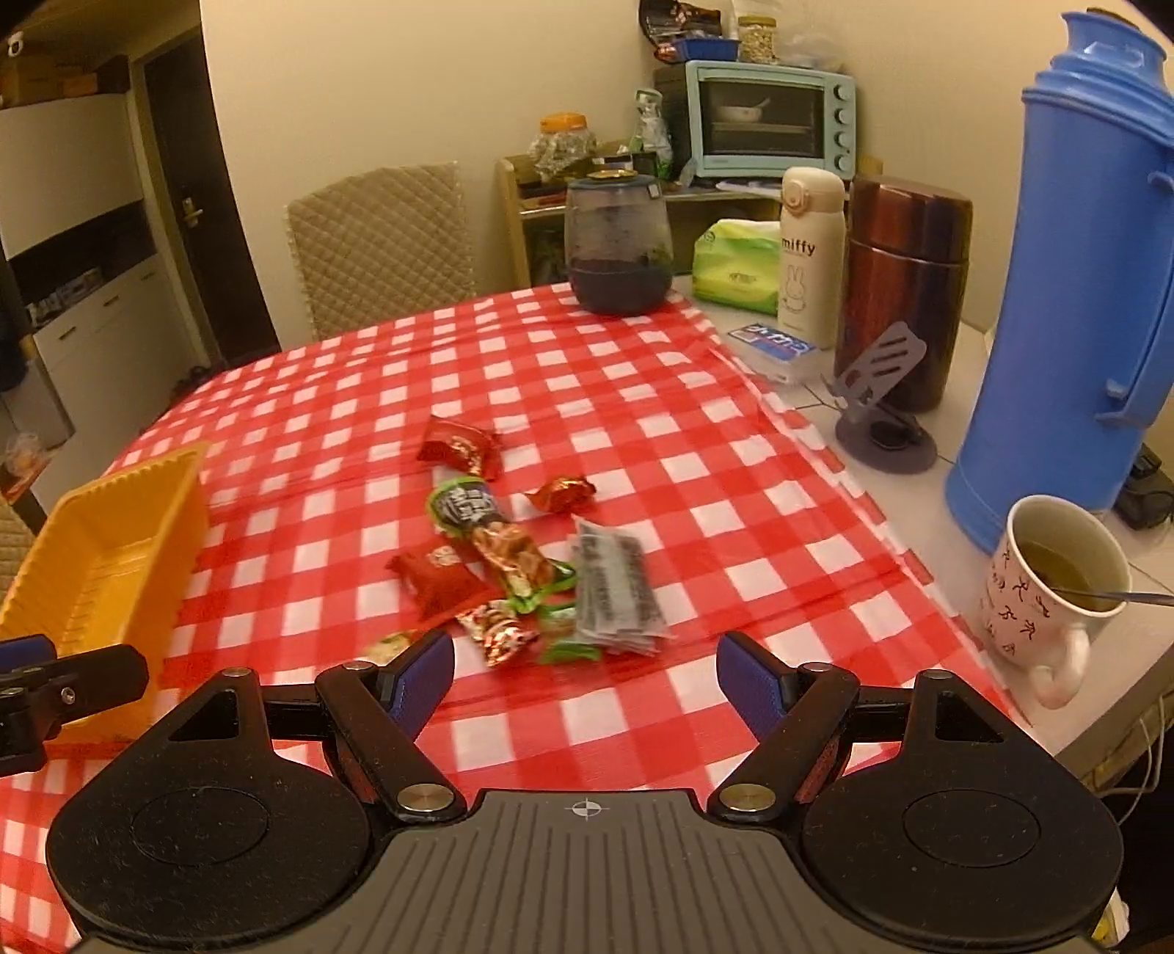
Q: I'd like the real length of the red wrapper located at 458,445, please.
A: Around 5.9 cm, longest side.
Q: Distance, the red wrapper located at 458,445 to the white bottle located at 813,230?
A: ~37.6 cm
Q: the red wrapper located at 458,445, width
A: It's about 3.4 cm across.
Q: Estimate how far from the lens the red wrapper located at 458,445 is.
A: 39.1 cm from the camera.
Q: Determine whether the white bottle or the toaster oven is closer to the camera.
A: Should be the white bottle.
